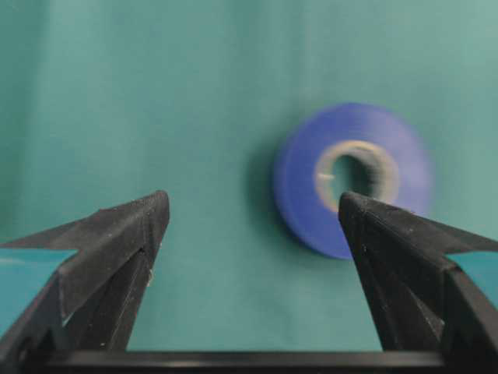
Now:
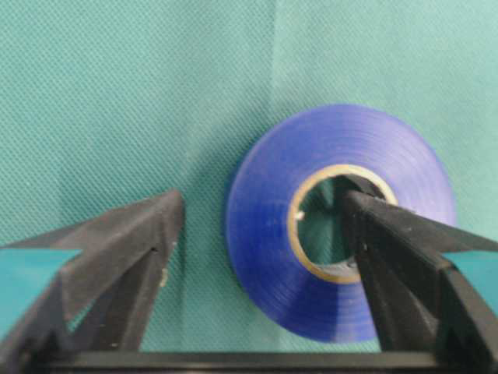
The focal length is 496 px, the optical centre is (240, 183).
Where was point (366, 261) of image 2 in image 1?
on the gripper
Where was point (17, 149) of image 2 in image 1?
[140, 145]
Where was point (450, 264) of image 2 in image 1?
on the gripper
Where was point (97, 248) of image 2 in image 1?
on the gripper
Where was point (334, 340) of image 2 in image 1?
hidden
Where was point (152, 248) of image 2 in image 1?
on the gripper
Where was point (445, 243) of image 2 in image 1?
on the gripper
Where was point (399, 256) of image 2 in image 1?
on the gripper
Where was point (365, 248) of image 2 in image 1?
on the gripper
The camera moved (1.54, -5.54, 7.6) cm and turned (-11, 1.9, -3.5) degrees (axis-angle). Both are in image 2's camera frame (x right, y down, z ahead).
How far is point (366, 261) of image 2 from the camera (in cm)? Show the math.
Same point in image 1: it moves with the camera, so can't triangulate
Depth ≈ 14.3 cm
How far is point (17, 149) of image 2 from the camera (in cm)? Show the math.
Same point in image 1: (140, 145)
Lens distortion: small
Corrected for the turn = (140, 145) rotated by (11, -1.9, 3.5) degrees = (124, 39)
Shift in y = 39 − 149 = -110 px
Pixels from centre = 39 − 183 = -144 px
Depth = (focal length × move down − pixels from centre × move ahead) / shift = (496 × (-5.54) − (-144) × 7.6) / (-110) = (-2747.84 − (-1094.4)) / (-110) = -1653.44 / (-110) = 15.0 cm
